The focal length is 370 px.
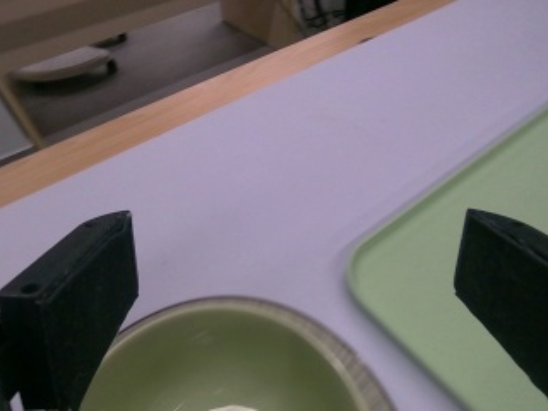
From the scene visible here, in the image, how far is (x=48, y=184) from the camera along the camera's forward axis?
362 millimetres

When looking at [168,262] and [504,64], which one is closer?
[168,262]

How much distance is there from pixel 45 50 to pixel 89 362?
1343 millimetres

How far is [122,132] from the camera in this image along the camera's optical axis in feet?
1.358

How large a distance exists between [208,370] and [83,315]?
160mm

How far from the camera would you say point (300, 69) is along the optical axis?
0.486 m

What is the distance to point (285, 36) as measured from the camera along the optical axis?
5.252 feet

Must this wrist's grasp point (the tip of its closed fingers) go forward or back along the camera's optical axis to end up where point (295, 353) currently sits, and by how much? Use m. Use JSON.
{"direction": "forward", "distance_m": 0.089}

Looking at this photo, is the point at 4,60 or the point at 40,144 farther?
the point at 40,144

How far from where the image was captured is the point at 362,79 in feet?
1.415

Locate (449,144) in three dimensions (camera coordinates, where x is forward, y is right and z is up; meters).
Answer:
(0.348, 0.160, 0.056)

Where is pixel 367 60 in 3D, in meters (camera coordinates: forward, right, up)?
(0.460, 0.114, 0.177)

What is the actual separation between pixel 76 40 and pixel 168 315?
49.48 inches

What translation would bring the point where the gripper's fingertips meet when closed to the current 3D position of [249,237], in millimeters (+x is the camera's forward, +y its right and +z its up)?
(170, -24, -18)

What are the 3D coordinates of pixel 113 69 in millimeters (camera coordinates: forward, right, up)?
(1570, -698, 593)

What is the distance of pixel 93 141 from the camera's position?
40.4 cm

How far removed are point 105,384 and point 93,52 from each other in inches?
64.02

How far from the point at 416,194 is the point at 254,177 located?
13.6 centimetres

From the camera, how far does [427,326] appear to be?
0.230m

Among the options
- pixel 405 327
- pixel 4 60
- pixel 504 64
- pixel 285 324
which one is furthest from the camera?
pixel 4 60

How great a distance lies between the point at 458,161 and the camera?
1.087 feet

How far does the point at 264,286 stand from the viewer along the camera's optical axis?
0.830 feet

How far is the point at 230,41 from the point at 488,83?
148.4 centimetres

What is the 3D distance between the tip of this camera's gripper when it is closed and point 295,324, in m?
0.110

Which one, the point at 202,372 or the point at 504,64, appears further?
the point at 504,64

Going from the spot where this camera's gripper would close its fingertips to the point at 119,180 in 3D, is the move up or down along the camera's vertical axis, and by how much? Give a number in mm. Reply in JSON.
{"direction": "up", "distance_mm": 29}

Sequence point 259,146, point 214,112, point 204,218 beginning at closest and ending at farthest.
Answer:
1. point 204,218
2. point 259,146
3. point 214,112
